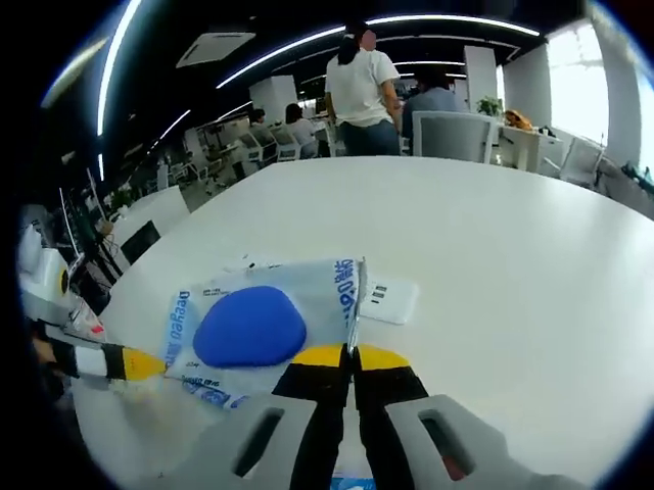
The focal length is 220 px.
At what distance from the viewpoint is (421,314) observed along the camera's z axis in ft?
0.683

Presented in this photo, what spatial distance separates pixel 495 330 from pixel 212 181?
14.873 feet

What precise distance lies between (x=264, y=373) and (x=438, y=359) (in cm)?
16.0

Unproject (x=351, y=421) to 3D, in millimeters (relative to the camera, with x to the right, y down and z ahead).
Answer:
(6, 141, 134)

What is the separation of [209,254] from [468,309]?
1.454 feet

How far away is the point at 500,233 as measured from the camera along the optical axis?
285mm

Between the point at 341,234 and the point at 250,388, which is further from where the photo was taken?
the point at 341,234

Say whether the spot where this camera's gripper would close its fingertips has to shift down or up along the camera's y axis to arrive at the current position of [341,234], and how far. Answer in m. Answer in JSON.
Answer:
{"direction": "up", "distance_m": 0.078}

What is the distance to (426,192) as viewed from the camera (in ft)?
1.411

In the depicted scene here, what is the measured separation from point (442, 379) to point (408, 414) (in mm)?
133

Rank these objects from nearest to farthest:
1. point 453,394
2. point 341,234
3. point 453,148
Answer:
point 453,394 → point 341,234 → point 453,148

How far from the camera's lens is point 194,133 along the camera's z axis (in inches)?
147.33

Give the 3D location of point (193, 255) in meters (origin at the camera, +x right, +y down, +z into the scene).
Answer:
(-0.326, 0.016, 0.388)

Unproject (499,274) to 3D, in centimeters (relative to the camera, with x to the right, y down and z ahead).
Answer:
(20.0, 3.3, 22.4)

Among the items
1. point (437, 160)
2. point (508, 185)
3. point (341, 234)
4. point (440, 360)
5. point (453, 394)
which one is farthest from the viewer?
point (437, 160)

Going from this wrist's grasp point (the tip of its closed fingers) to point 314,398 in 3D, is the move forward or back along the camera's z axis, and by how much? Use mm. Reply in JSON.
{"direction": "back", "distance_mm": 66}

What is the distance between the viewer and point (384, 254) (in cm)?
29.3

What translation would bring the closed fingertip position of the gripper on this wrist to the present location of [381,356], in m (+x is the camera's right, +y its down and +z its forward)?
(0.006, -0.005, -0.037)

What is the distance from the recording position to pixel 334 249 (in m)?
0.321

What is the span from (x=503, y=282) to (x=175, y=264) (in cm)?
59.6

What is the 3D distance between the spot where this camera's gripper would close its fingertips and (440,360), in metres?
0.097

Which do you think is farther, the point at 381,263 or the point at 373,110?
the point at 373,110

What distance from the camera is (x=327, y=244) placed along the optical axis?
0.335 m

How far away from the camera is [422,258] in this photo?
0.274 metres

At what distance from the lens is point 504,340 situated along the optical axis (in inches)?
6.18

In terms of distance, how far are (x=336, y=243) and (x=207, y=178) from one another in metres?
4.285

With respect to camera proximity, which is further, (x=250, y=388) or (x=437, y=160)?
(x=437, y=160)
